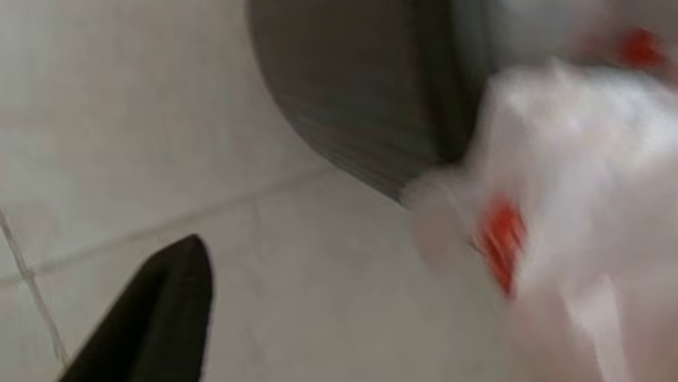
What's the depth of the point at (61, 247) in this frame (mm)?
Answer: 394
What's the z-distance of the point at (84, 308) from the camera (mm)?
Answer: 401
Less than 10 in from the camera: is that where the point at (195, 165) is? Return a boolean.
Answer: false
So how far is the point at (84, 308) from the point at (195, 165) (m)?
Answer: 0.090
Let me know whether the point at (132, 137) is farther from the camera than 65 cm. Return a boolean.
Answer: false
